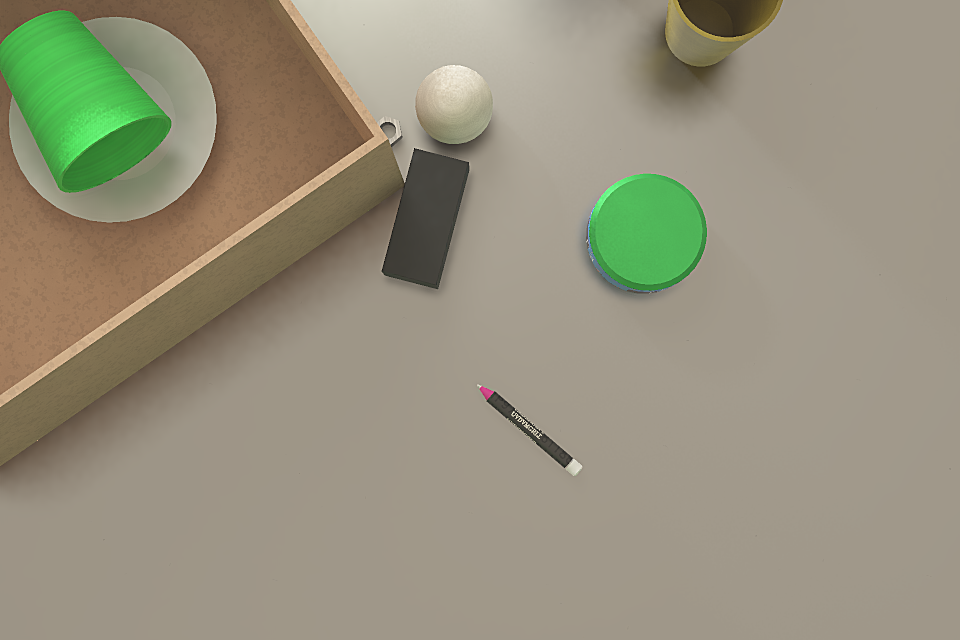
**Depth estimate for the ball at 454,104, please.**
Roughly 88.8 centimetres

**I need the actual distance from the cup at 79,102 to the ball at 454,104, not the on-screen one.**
Roughly 25.5 centimetres

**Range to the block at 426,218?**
Roughly 90.8 centimetres

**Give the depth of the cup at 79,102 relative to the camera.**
Roughly 85.1 centimetres

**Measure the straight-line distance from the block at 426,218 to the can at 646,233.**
Roughly 15.8 centimetres

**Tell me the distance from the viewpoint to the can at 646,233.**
Roughly 90.4 centimetres

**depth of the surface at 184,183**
Roughly 92.2 centimetres

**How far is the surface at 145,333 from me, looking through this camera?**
Roughly 83.5 centimetres

